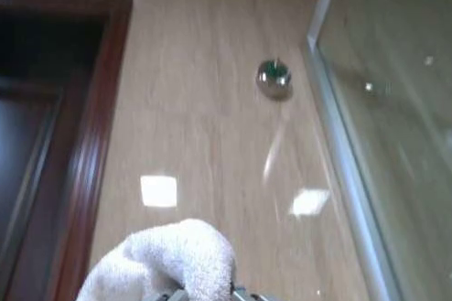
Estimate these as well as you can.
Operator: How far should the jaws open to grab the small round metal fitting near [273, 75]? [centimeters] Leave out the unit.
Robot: 9.0
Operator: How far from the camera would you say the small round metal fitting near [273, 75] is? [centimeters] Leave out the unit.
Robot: 75.2
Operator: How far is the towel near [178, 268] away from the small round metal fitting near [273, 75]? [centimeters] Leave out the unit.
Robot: 64.8
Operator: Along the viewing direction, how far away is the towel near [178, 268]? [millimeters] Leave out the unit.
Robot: 193
